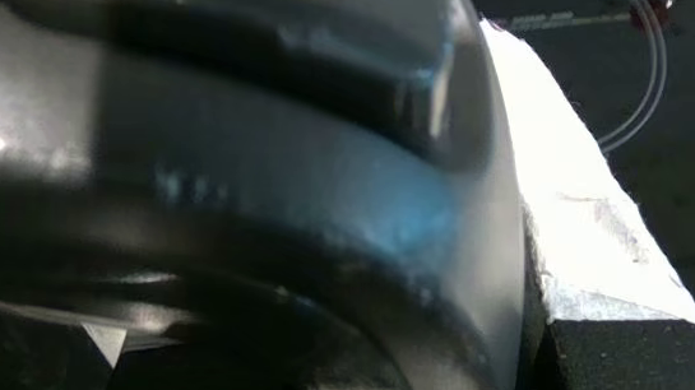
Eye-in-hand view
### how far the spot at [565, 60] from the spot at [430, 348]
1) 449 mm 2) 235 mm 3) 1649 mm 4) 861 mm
1)

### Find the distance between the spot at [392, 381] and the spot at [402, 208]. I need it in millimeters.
16 mm

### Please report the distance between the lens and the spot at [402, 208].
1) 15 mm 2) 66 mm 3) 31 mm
2)

